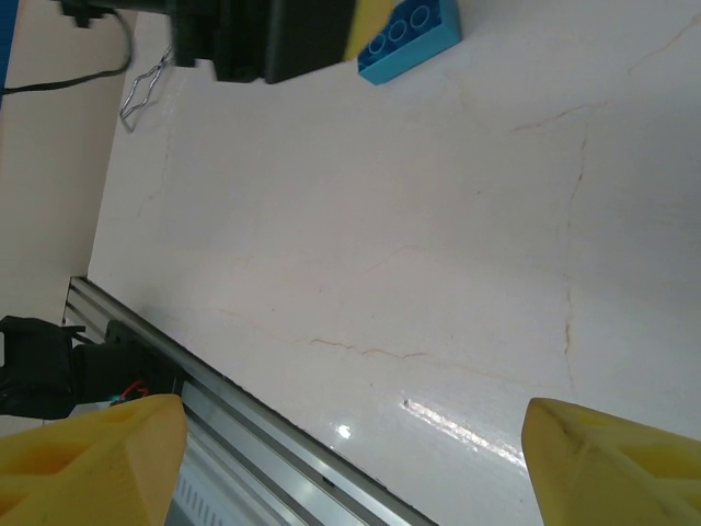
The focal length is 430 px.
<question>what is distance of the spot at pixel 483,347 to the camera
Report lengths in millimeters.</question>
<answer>approximately 226 millimeters</answer>
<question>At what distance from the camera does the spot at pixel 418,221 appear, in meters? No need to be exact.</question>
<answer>approximately 0.26 meters</answer>
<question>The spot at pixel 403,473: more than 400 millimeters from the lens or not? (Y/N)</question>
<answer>N</answer>
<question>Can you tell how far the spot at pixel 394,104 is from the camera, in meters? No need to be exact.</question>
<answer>approximately 0.28 meters</answer>
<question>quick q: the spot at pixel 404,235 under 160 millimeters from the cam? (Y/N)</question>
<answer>N</answer>
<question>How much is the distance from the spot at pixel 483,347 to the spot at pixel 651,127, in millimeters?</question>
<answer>approximately 127 millimeters</answer>
